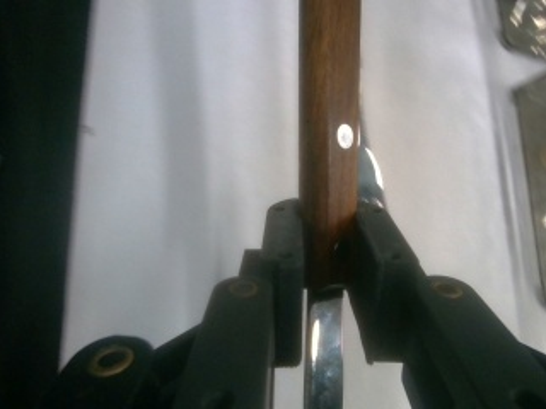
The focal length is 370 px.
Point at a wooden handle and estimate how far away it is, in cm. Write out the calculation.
Pixel: (330, 16)
Edges: (301, 144), (357, 144)
Size in the image = 357 - 301 = 56 px
Real size: about 1.3 cm
Depth = focal length * real size / size in the image = 370 * 1.3 / 56 = 8.6 cm
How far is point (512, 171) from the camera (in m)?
0.24
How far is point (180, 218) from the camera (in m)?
0.14
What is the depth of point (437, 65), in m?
0.22
